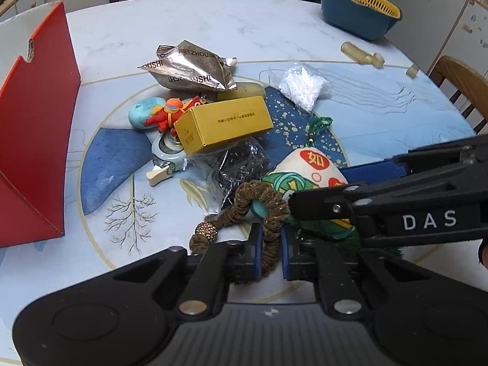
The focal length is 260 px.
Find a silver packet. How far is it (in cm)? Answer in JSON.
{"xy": [191, 71], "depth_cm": 22.7}
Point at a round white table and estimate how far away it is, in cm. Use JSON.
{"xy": [210, 23], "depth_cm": 37.9}
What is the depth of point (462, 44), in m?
1.394
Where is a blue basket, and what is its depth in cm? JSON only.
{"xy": [358, 11], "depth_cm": 40.2}
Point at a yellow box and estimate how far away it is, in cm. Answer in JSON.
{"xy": [223, 126], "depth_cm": 18.8}
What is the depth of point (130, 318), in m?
0.050
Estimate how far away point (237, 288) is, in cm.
16.3
